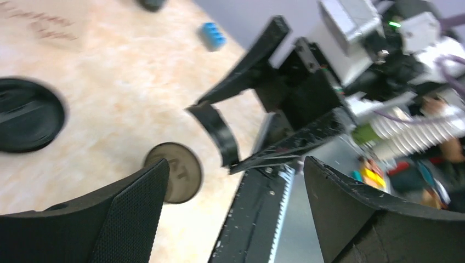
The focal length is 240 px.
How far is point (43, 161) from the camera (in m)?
0.32
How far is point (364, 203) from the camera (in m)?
0.08
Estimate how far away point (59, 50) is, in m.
0.40
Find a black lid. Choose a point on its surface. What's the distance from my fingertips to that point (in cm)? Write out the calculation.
Where the fingertips would meet: at (236, 162), depth ≈ 14.9 cm
Black lid: at (31, 106), depth ≈ 30.0 cm
Ahead = object depth − fingertip depth = 30.0 − 14.9 = 15.1 cm
Right of the fingertips ≈ -26.3 cm
Down from the fingertips ≈ -5.1 cm
Total distance = √(ahead² + right² + down²) = √(15.1² + (-26.3)² + (-5.1)²) = 30.8 cm
